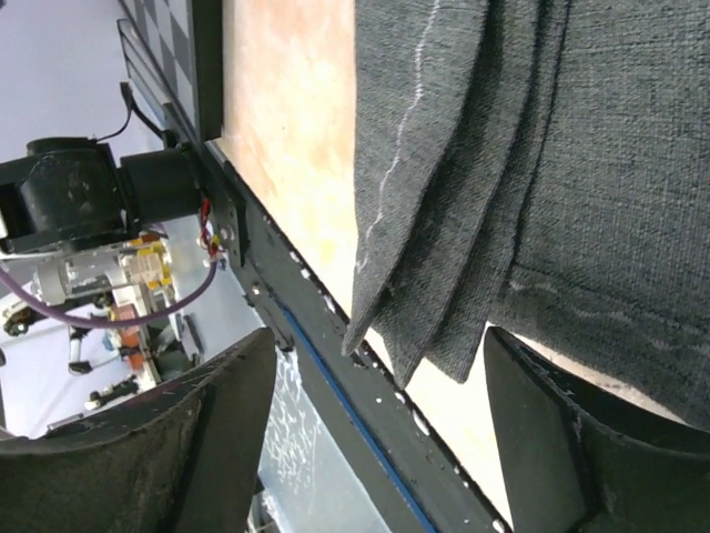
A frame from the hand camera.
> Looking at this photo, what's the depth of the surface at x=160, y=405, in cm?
8.7 centimeters
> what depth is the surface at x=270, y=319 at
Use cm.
40.6 centimeters
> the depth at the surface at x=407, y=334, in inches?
5.9 inches
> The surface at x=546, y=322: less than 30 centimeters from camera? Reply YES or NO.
YES
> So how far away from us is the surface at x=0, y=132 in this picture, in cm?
62.9 centimeters
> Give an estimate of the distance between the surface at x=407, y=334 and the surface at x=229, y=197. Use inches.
11.0 inches
